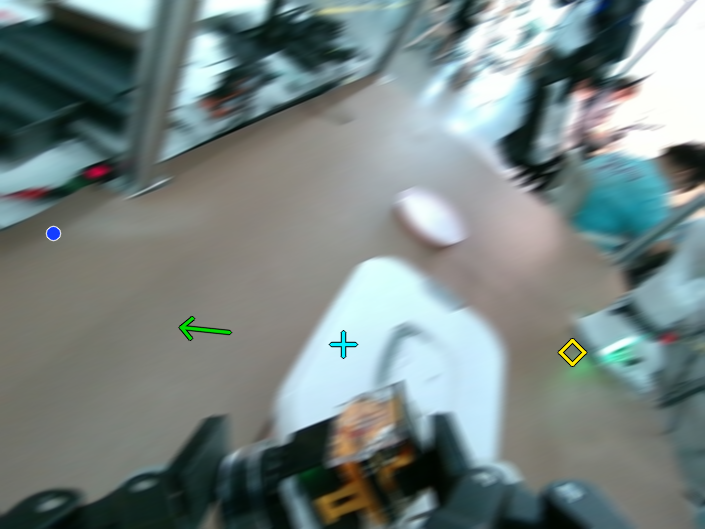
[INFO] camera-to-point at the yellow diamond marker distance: 101.3 cm
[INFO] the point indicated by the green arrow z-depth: 54.5 cm
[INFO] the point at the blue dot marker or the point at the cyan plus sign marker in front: the point at the cyan plus sign marker
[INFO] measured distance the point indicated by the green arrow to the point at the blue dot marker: 20.1 cm
